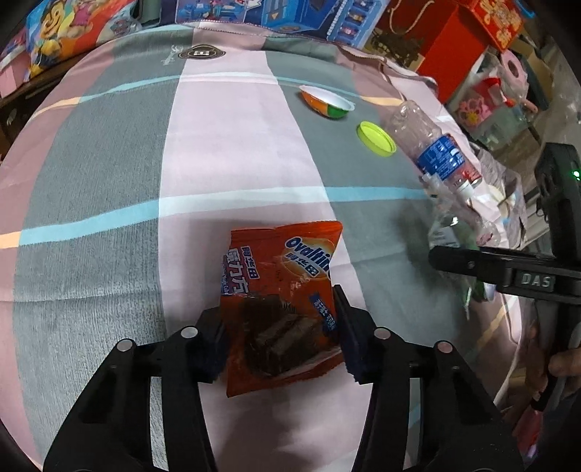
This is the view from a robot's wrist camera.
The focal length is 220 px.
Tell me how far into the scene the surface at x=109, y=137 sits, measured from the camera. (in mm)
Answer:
151 mm
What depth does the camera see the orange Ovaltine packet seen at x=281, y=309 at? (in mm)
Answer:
94 mm
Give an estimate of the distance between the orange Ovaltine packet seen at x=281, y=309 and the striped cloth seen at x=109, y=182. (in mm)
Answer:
163 mm
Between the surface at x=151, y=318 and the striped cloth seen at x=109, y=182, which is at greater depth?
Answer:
the striped cloth seen at x=109, y=182
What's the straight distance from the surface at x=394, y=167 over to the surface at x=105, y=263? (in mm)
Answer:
302 mm
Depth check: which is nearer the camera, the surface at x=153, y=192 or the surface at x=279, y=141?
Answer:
the surface at x=153, y=192
